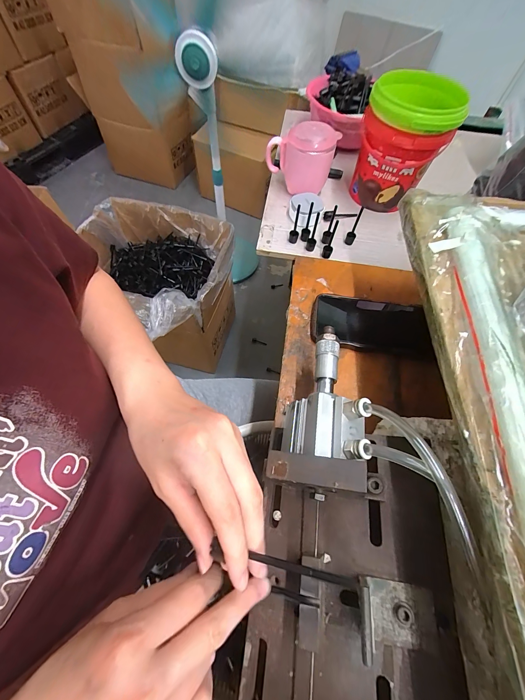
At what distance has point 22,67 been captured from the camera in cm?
149.7

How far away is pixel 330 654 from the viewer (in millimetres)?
199

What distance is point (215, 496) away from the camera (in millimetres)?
157

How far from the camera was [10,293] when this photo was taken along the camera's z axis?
6.29 inches

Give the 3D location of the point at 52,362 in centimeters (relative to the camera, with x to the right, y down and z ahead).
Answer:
(-13.5, 0.8, 17.9)

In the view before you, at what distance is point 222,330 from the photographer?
40.51 inches

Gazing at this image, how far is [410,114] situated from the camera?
36.2 cm

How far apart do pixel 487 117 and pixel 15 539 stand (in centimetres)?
115.6

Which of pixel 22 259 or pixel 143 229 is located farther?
pixel 143 229

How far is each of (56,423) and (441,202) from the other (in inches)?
15.51

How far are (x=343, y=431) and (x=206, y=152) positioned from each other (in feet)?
4.940

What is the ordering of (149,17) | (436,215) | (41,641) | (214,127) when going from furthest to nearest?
1. (214,127)
2. (149,17)
3. (436,215)
4. (41,641)

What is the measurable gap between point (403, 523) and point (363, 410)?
0.339 ft

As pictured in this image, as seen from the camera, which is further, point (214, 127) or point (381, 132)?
point (214, 127)

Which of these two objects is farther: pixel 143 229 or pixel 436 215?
pixel 143 229

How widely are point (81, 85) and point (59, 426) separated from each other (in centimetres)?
196.9

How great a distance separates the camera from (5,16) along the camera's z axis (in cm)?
137.3

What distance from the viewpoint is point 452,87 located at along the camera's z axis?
0.404m

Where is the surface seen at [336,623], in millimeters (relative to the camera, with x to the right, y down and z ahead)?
(54, 202, 206)

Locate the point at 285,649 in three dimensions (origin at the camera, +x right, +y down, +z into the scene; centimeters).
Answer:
(1.7, 22.2, 20.6)

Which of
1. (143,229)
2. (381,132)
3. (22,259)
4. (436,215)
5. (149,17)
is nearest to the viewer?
(22,259)

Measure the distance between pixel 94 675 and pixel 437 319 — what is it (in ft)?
1.002

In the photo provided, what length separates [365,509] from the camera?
9.28 inches
